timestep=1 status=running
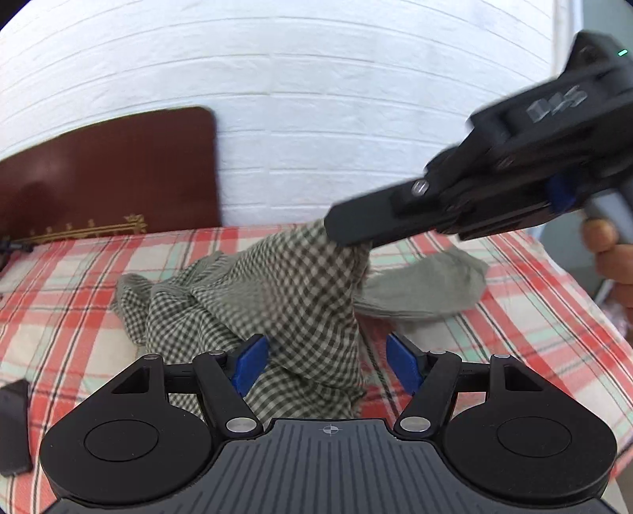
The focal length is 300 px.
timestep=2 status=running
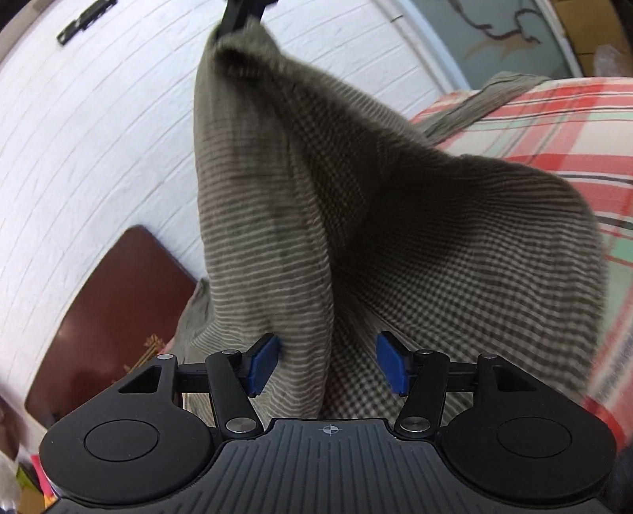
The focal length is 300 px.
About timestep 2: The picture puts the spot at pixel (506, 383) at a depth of 79 millimeters.
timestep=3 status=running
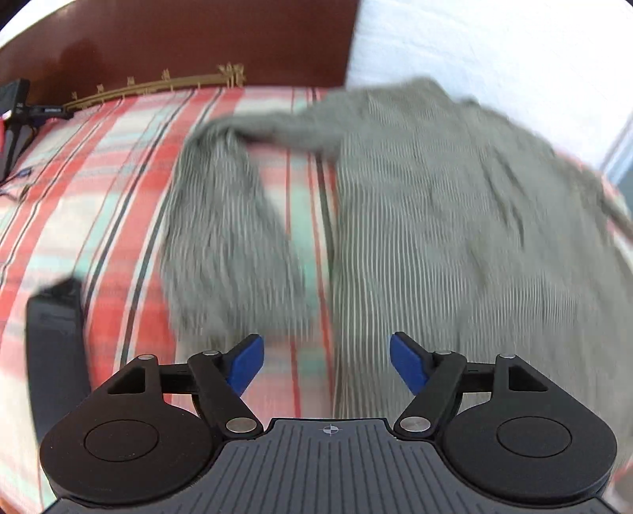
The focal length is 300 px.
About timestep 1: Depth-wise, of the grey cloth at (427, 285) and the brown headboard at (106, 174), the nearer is the grey cloth.
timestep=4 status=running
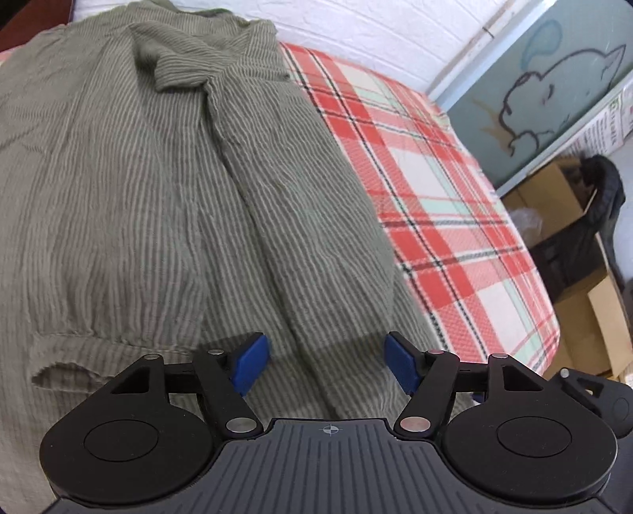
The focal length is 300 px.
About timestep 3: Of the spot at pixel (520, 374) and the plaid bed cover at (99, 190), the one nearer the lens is the spot at pixel (520, 374).
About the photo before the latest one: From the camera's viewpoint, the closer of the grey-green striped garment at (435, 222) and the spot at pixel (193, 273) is the spot at pixel (193, 273).
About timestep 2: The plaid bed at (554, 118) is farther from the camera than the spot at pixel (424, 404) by 171 millimeters.
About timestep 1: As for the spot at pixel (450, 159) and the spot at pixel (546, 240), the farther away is the spot at pixel (546, 240).
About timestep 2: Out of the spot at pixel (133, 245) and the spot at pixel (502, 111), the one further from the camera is the spot at pixel (133, 245).
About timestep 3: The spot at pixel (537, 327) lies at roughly 203 millimeters from the camera.
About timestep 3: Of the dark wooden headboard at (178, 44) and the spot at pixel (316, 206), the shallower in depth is the spot at pixel (316, 206).
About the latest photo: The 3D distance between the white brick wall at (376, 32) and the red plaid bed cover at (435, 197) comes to 408 millimeters.
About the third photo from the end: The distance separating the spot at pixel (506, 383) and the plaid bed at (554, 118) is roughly 341 millimeters.
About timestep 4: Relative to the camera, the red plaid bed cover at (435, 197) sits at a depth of 356 millimeters.
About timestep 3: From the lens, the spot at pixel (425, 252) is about 230 millimeters away.
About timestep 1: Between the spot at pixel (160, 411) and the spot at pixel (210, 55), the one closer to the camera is the spot at pixel (160, 411).
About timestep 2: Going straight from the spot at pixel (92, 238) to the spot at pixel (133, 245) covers 120 millimeters.
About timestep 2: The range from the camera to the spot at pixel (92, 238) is 509 millimeters.
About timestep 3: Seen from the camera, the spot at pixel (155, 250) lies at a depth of 213 millimeters.
